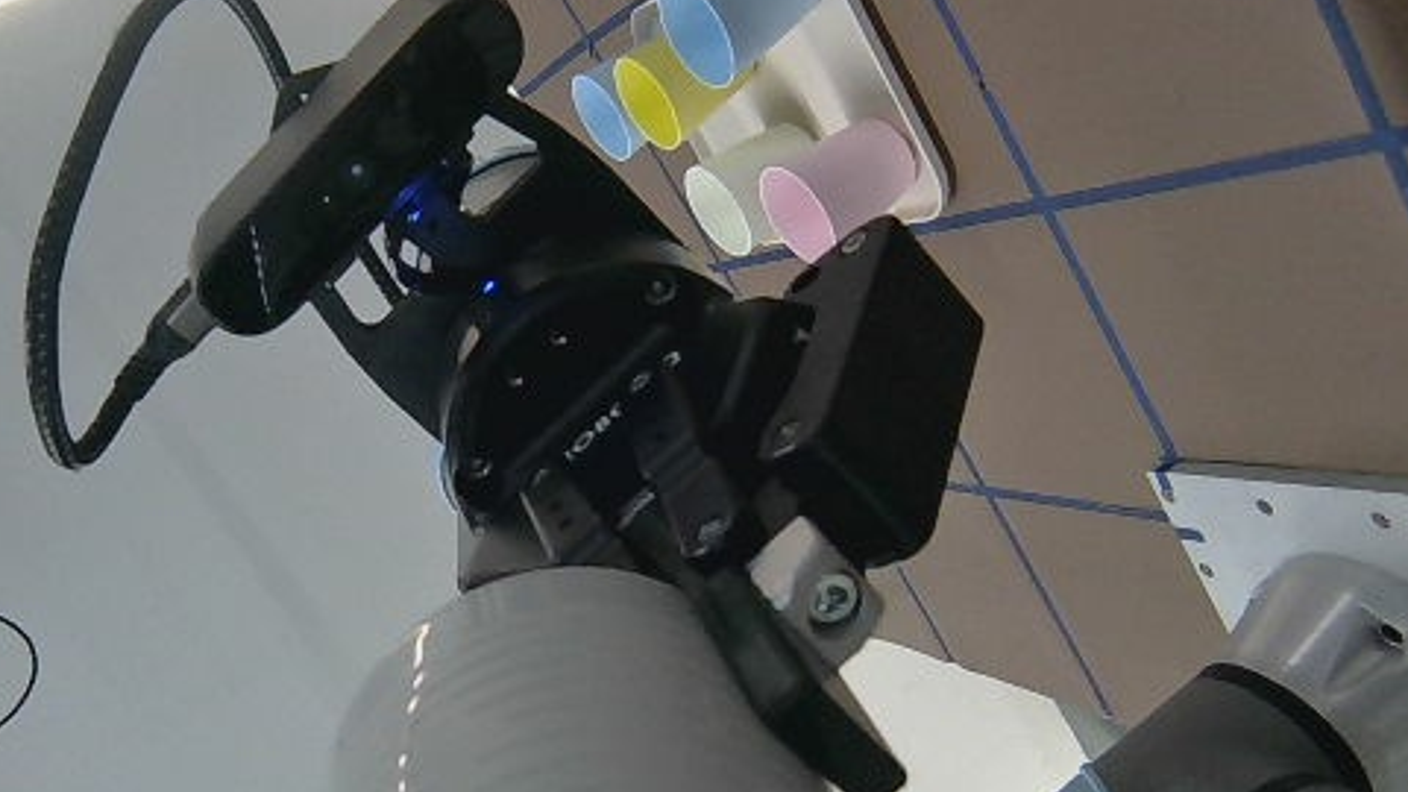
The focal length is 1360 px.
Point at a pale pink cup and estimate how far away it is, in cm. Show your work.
Location: (819, 195)
Endpoints: (775, 225), (904, 139)
Apparent size = sqrt((904 - 775)^2 + (225 - 139)^2) = 155 px
Physical size ≈ 9.9 cm
Distance = focal length * physical size / apparent size = 1360 * 9.9 / 155 = 86.9 cm
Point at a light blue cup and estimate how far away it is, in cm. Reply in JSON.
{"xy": [728, 10], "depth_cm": 85.0}
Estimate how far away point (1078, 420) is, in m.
0.94
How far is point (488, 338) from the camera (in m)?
0.27
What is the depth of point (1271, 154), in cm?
66.3
